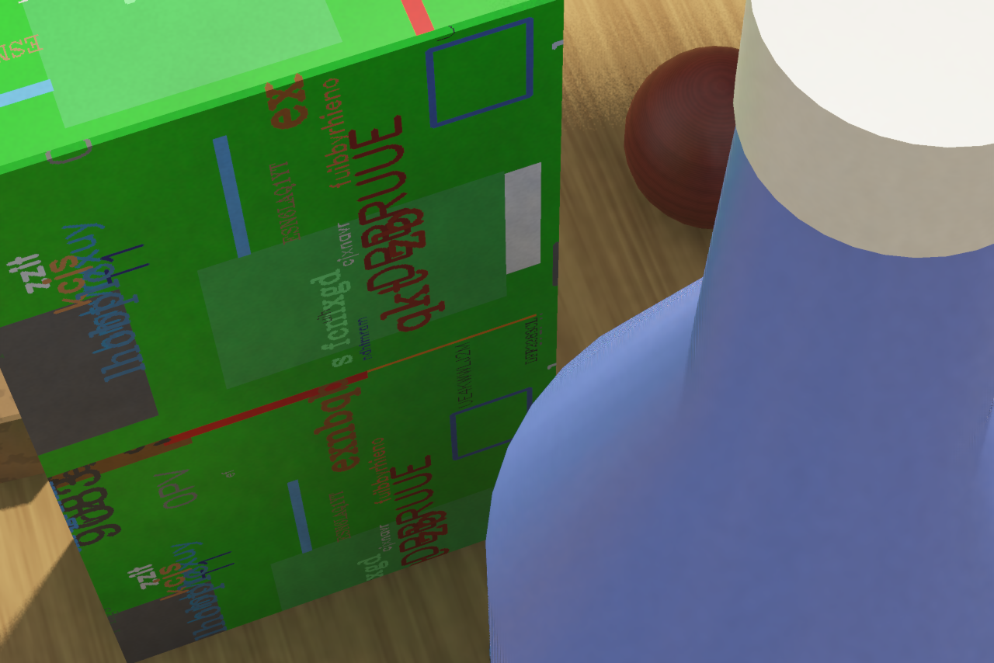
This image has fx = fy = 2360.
Work out how far the spot at (935, 521) is from the camera's viewpoint. No need to be exact. Around 242mm.
Please report how much more distance separates the camera from the spot at (515, 359) than from the spot at (736, 136). No need to be exact. 217mm.
Based on this photo, what's the distance between the spot at (949, 402) and the spot at (935, 521)? No need to be exact. It's about 23mm.
Could you estimate how far the spot at (949, 402) is from the camera? No need to be exact. Roughly 223mm.
